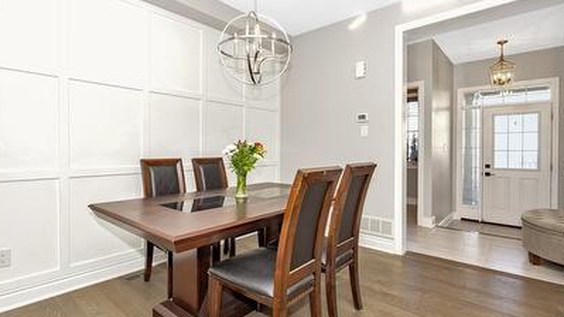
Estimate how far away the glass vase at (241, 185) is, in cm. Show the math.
Endpoints: (241, 173), (241, 200)
Actual size ≈ 21.0 cm
Size in pixels = 200 − 173 = 27 px
Focal length ≈ 300 px
Depth = focal length × actual size / size in pixels = 300 × 21.0 / 27 = 233.3 cm
